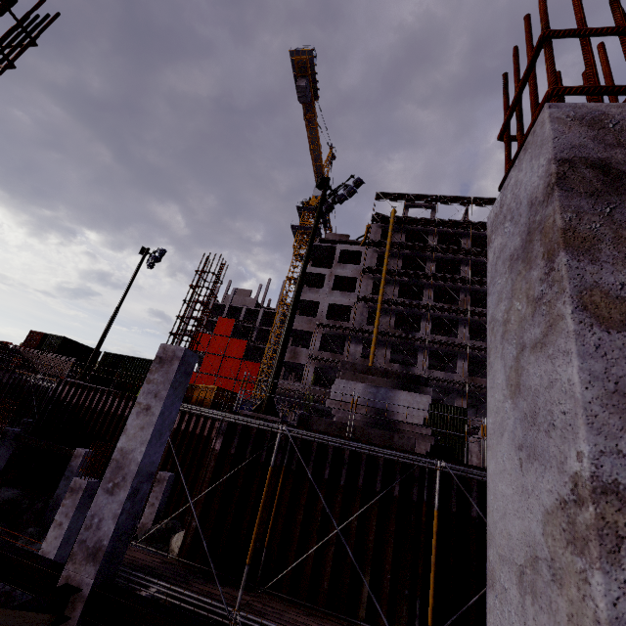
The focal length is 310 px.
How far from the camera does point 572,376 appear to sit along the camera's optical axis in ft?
2.51

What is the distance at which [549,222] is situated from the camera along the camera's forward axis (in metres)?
0.99

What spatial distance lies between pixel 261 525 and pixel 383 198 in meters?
40.5

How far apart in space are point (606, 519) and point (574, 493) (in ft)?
0.22

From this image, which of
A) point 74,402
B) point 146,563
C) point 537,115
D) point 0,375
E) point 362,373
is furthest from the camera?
point 0,375

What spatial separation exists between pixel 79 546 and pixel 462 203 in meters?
46.6

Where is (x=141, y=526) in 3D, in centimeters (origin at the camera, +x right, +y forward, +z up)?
(-787, 1434, -979)

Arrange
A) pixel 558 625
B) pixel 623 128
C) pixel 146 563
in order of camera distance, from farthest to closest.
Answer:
1. pixel 146 563
2. pixel 623 128
3. pixel 558 625

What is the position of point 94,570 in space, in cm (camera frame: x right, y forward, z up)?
(-357, 511, -421)

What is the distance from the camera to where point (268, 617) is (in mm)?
7004

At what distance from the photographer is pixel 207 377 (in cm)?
6009

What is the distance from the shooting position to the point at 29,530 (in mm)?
13891

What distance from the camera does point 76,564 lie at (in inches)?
204

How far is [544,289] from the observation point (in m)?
0.96

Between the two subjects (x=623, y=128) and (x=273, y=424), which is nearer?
(x=623, y=128)

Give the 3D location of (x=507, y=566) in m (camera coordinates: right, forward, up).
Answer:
(0.59, 0.95, -0.77)

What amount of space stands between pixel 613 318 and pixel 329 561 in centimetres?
999

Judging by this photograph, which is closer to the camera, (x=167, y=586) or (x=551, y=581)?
(x=551, y=581)

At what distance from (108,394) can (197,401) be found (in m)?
5.53

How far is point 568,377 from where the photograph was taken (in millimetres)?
778

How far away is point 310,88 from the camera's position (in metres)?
46.2

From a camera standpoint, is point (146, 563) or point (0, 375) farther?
point (0, 375)

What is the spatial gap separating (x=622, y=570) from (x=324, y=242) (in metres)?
49.0
